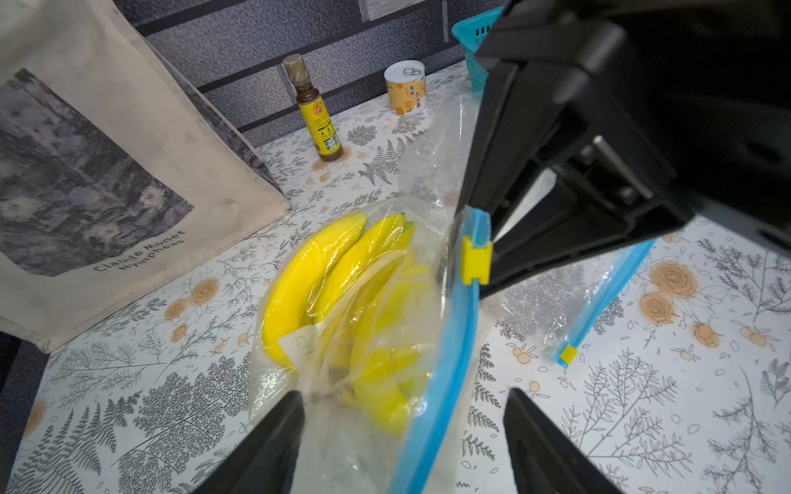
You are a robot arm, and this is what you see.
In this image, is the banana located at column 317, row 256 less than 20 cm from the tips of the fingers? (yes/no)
yes
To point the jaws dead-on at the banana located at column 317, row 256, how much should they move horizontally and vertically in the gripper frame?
6.6 cm to the left, then 2.1 cm down
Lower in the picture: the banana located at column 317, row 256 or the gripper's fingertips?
the gripper's fingertips
